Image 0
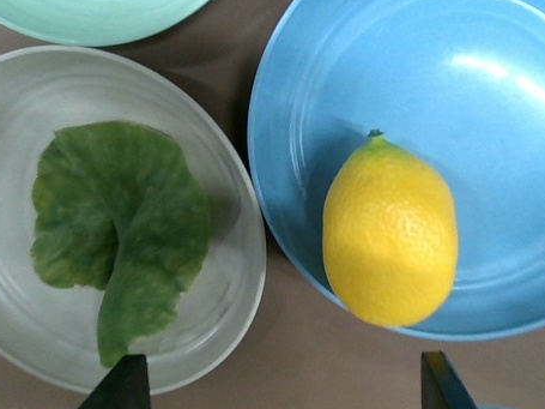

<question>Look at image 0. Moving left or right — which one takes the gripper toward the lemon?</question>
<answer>Right</answer>
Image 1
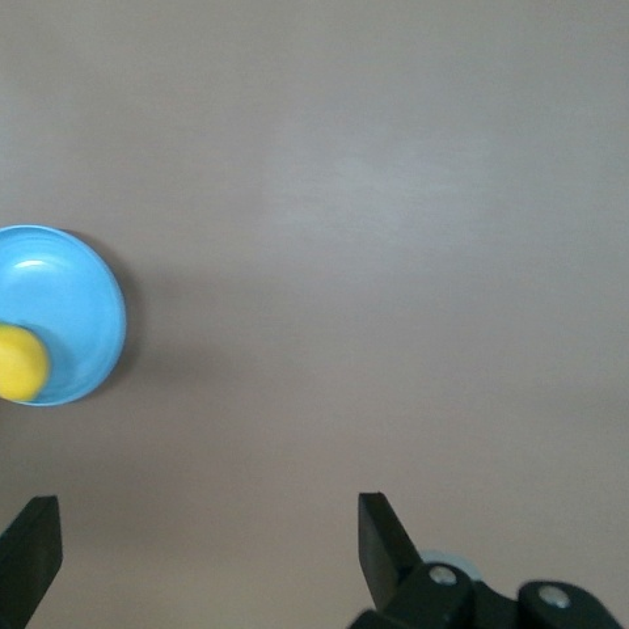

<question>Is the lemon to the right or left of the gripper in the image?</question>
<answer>Left</answer>
